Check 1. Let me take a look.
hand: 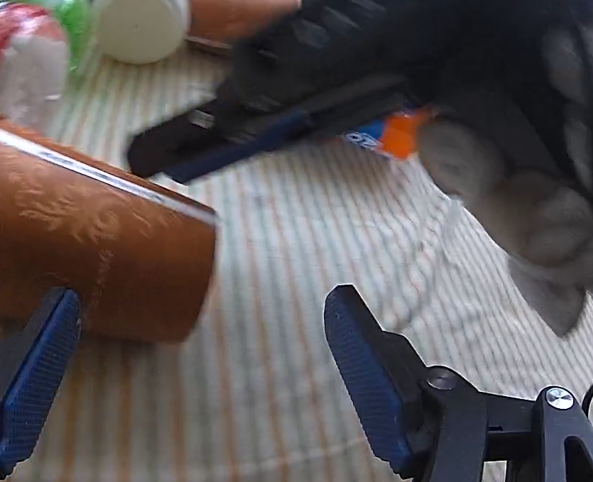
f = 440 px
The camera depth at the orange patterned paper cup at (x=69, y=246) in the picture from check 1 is one hundred ten millimetres.
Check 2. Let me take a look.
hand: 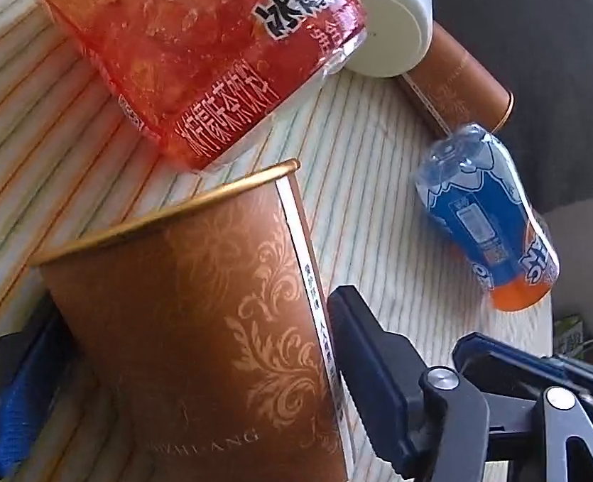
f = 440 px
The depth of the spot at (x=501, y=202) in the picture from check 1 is one hundred twenty-seven millimetres.
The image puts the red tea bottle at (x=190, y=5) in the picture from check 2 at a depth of ninety-four millimetres.
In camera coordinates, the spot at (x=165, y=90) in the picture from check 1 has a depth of two hundred seventy-four millimetres.
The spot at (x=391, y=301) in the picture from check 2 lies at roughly two hundred twenty-five millimetres from the camera.
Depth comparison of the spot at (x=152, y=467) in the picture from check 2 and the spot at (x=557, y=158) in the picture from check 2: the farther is the spot at (x=557, y=158) in the picture from check 2.
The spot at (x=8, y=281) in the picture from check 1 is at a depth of one hundred five millimetres.
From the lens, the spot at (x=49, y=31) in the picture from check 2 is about one hundred twenty-seven millimetres away.
